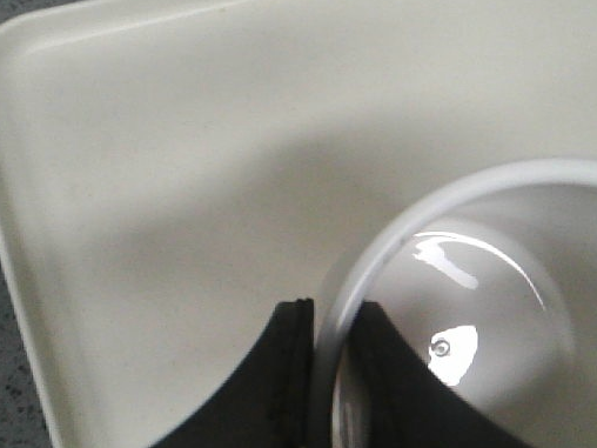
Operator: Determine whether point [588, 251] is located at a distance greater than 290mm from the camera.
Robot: no
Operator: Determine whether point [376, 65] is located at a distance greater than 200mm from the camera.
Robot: yes
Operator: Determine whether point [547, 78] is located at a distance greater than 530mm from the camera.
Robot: no
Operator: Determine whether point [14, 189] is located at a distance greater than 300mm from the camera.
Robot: no
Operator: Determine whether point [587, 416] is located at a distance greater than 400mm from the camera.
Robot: no
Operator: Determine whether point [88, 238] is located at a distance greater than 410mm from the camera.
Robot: no
